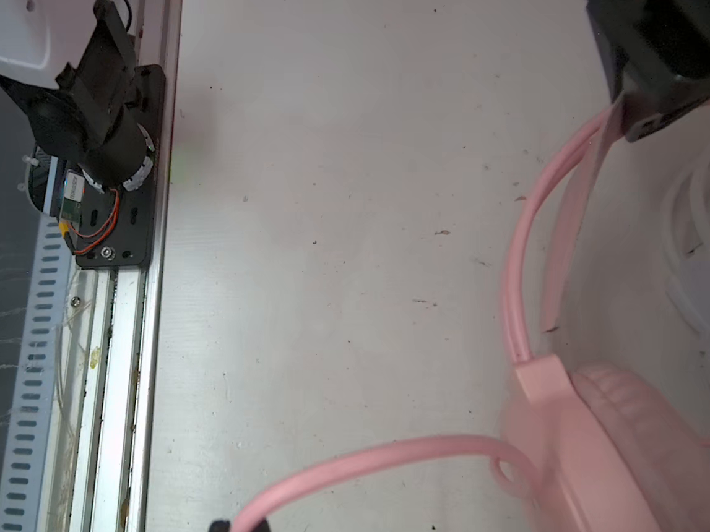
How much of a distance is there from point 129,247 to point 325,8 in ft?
0.95

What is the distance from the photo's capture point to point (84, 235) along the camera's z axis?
13.13 inches

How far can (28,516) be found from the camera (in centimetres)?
26.6

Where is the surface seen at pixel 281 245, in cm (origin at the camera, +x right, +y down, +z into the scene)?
(-6.5, -1.6, 35.6)

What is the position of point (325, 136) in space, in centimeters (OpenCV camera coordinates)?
(-3.1, -10.8, 39.1)

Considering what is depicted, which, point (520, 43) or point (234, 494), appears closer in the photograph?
point (234, 494)

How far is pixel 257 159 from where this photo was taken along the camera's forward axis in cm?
38.1

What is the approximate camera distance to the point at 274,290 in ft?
1.13

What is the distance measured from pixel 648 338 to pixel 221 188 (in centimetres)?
33.9

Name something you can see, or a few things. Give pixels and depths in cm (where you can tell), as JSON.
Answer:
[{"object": "pink headphones", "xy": [621, 514], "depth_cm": 14.8}, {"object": "pink cable", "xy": [376, 452]}]

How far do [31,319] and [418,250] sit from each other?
34.2cm

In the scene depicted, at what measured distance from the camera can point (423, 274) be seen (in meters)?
0.36

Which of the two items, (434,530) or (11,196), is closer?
(434,530)

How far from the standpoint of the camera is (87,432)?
293 mm

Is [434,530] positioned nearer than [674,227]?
Yes

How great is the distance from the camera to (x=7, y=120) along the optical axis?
14.81 inches

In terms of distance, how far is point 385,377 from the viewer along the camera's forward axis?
32.8 cm

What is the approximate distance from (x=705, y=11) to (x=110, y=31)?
0.943 ft
